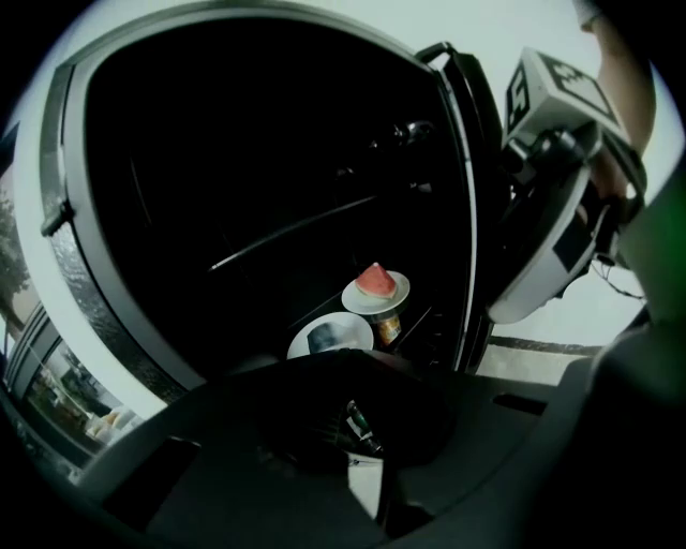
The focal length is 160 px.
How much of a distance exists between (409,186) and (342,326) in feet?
0.86

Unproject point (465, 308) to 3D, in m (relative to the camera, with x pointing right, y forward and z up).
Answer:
(0.248, 0.288, -0.074)

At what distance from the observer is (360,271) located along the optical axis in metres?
0.48

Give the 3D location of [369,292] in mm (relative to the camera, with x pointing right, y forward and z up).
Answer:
(47, 328, -40)

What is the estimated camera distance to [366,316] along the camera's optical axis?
0.982 ft

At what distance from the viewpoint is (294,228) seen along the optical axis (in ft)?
0.45

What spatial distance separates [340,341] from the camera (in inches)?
9.58

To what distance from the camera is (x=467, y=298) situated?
0.906 ft

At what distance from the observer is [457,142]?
15.3cm

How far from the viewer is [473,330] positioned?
0.31 m

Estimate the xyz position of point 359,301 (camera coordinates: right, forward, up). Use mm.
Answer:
(28, 334, -61)

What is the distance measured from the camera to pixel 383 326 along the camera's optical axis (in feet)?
1.32

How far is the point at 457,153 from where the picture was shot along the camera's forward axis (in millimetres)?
162
